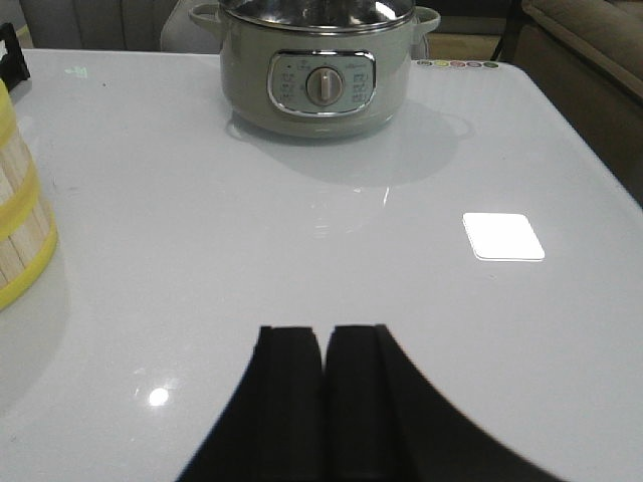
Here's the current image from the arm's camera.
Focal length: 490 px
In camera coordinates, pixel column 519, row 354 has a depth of 38 centimeters.
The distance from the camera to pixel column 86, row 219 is 49 centimeters.
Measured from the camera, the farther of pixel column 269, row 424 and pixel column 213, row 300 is pixel column 213, row 300.
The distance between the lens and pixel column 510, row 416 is 34 centimeters.
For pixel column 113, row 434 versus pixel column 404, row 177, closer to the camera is pixel column 113, row 434.
